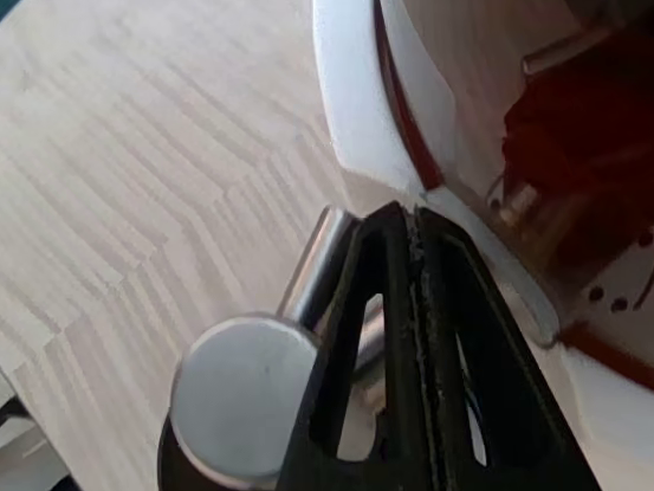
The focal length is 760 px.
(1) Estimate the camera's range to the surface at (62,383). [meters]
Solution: Roughly 0.39 m.
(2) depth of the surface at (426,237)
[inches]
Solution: Estimated at 5 in.
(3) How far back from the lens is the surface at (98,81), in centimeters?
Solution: Somewhere near 44 cm.
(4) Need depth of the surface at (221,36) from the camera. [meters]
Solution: 0.43 m or so.
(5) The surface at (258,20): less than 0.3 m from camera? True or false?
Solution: False
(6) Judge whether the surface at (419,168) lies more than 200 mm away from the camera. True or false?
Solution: False
